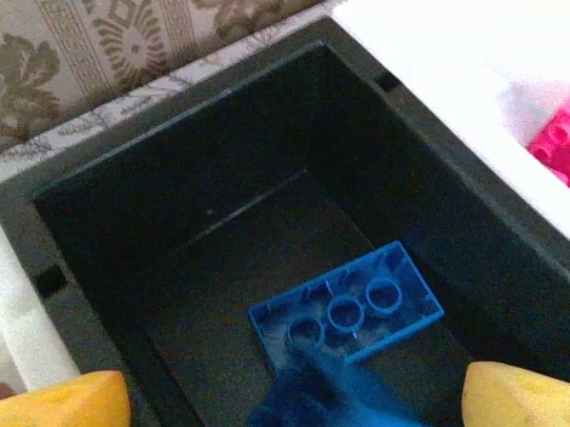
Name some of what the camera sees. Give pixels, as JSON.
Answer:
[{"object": "black tray", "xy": [76, 242]}]

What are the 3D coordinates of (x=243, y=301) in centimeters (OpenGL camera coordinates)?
(-1.7, -3.6, -19.4)

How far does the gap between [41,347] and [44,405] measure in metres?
0.04

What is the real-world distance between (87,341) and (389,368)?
0.12m

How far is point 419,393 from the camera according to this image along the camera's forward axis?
0.586 feet

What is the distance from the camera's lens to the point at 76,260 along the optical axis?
0.426 feet

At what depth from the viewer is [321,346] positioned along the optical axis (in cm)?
16.4

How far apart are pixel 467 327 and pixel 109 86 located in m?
0.21

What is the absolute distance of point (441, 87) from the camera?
0.486 ft

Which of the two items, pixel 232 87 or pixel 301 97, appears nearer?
pixel 232 87

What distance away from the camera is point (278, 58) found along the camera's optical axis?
0.497ft

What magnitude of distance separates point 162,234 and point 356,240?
8.2cm

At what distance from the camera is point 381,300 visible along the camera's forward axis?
17.4cm

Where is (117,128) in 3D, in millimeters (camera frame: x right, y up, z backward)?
(-49, 25, -137)

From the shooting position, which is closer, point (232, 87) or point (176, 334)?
point (232, 87)

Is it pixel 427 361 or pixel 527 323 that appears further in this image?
pixel 427 361

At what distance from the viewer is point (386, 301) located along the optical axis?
174 millimetres

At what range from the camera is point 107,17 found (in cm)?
22.3
